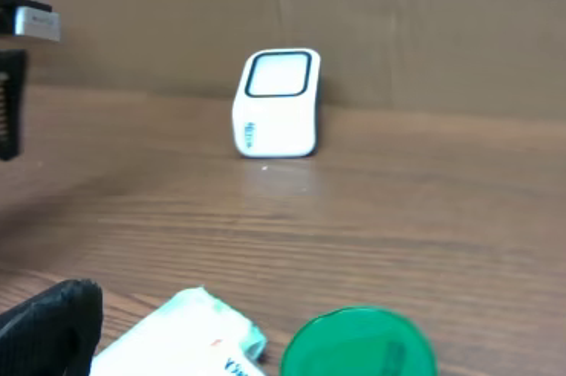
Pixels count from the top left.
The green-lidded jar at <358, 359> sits 12.9 centimetres from the gripper's fingertips.
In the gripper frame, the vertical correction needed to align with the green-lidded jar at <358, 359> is 10.4 centimetres down.
